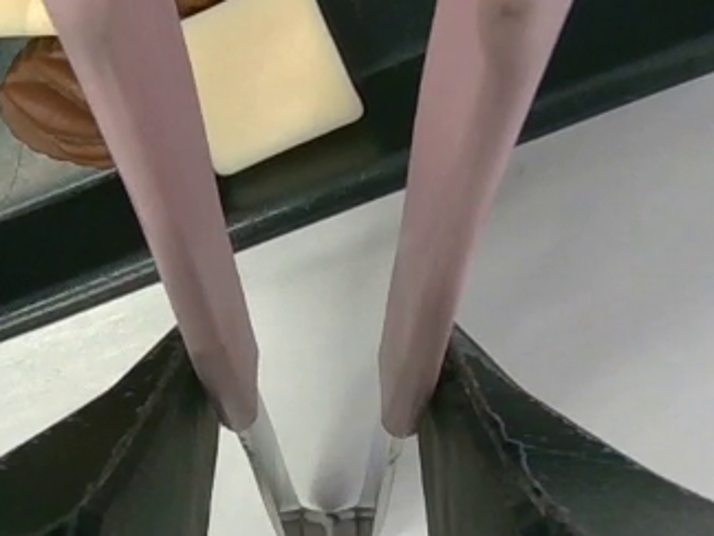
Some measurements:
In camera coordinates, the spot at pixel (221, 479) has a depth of 8 in.
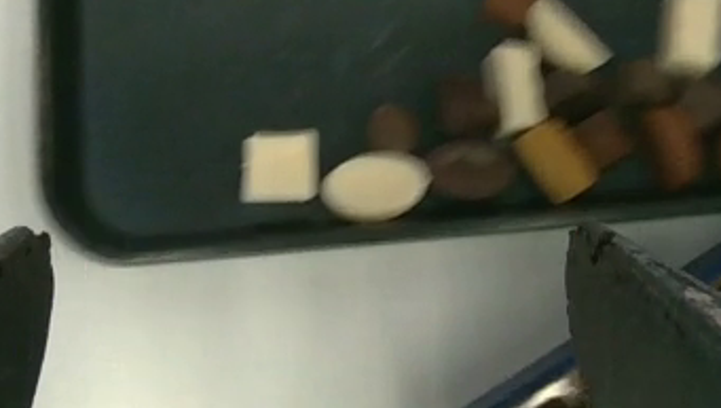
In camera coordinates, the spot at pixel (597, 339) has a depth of 5 in.
